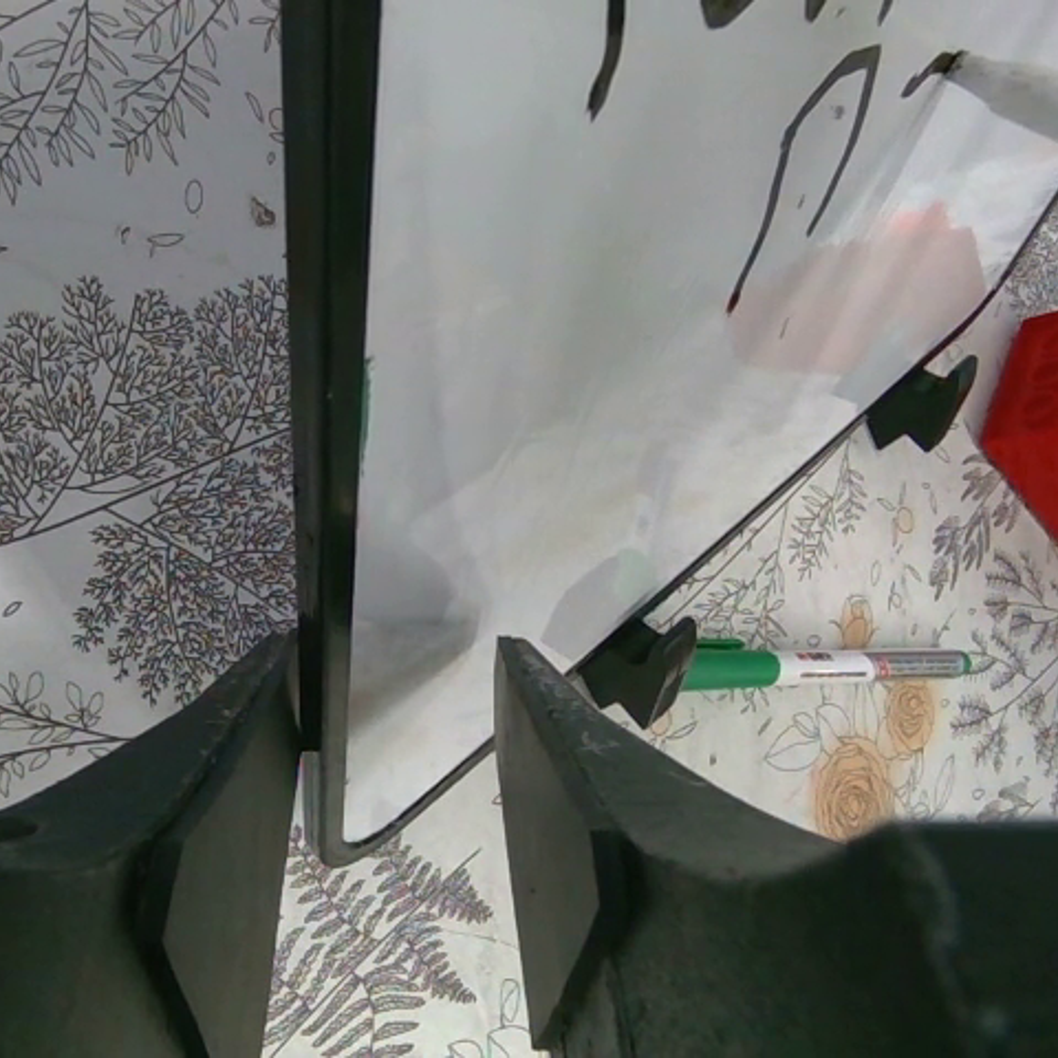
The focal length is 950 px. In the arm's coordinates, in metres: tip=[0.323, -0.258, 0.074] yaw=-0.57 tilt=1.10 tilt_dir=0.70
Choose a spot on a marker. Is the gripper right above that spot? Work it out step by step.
Marker: at (726, 666)
Where the gripper would land: (396, 658)
Offset right in the picture ~ 0.133 m
Offset up in the picture ~ 0.000 m
Picture right, in the arm's axes = (cos(yaw), sin(yaw)) = (cos(-0.57), sin(-0.57)) = (0.842, -0.540)
Picture up, in the arm's axes = (-sin(yaw), cos(yaw)) = (0.540, 0.842)
Move = offset right * picture right + offset up * picture up = 0.133 * (0.842, -0.540) + 0.000 * (0.540, 0.842) = (0.112, -0.072) m
Goal = tip + move = (0.323, -0.258) + (0.112, -0.072) = (0.435, -0.330) m
Distance to move = sqrt(0.112**2 + (-0.072)**2) = 0.133 m
Lined up (within 0.02 m)? 0.133 >= 0.02, so no
